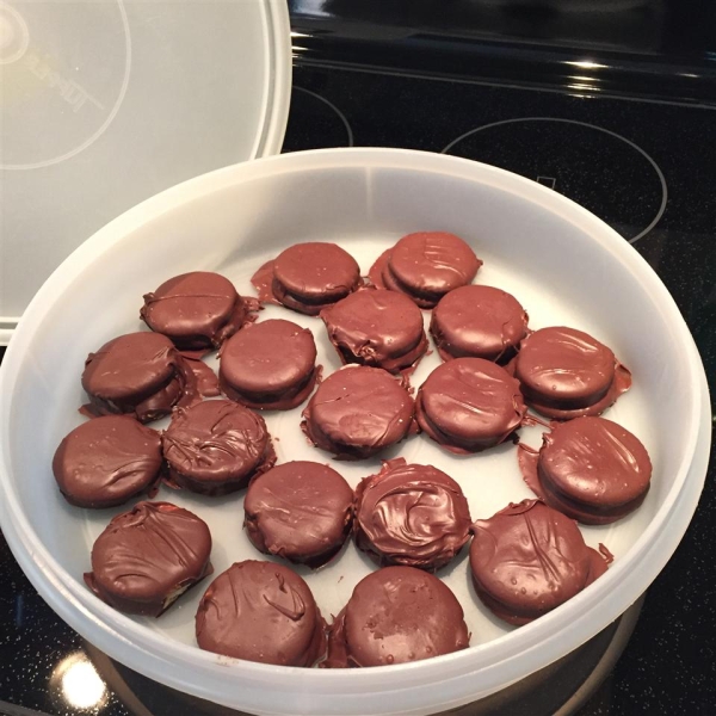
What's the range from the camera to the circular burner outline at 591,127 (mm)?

It's roughly 772mm from the lens.

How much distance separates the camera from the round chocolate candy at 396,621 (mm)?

555mm or so.

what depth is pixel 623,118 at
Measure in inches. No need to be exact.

Pixel 623,118 sits about 30in away.

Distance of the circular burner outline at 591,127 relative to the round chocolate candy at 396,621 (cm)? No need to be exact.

The distance is about 37cm.

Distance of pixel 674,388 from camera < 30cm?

no

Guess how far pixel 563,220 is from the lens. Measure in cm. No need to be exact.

Approximately 68cm.

